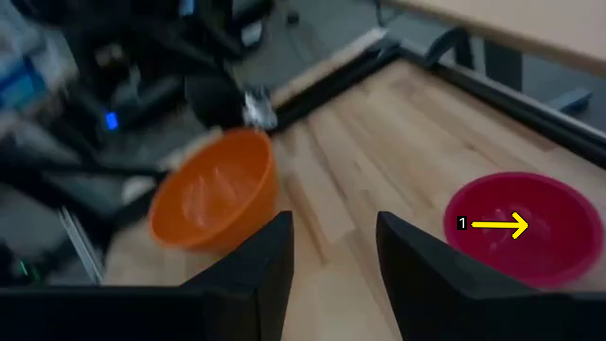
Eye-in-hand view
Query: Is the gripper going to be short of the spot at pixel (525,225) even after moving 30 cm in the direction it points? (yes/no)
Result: No
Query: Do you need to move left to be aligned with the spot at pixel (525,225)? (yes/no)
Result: No
